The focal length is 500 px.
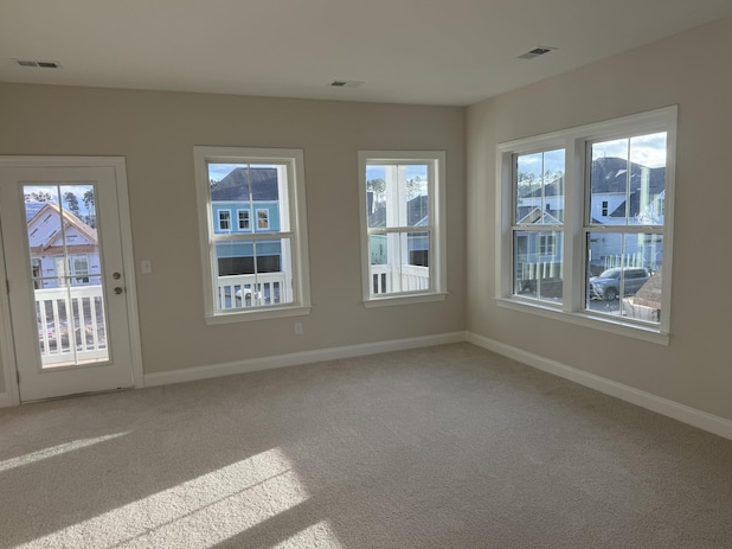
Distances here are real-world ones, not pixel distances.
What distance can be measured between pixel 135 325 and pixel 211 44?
2459 mm

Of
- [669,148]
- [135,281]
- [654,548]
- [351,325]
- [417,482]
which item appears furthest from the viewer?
[351,325]

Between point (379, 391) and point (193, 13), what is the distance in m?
2.95

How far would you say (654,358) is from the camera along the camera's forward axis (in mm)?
3564

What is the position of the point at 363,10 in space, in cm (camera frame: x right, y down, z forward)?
(-2, -142, 270)

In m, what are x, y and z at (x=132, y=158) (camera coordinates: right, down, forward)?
(-1.96, -0.97, 4.22)

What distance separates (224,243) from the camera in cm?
466

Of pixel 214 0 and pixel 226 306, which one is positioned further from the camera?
pixel 226 306

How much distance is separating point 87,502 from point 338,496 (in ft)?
4.32

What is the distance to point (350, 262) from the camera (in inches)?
199

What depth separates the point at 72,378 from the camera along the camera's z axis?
424 cm

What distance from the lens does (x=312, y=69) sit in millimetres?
3771

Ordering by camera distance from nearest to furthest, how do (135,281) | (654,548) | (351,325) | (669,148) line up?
(654,548)
(669,148)
(135,281)
(351,325)

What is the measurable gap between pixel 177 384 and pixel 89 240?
143cm

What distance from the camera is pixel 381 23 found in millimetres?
2897

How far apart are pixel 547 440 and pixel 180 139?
3.71m

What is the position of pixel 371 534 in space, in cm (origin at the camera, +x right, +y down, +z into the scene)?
(2, 119, 231)

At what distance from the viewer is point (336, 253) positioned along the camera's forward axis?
4991 mm

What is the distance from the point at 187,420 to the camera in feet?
12.0

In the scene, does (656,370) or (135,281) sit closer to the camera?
(656,370)

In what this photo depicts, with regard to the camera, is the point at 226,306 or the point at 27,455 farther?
the point at 226,306

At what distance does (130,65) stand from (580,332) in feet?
13.1

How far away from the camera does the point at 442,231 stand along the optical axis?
540cm
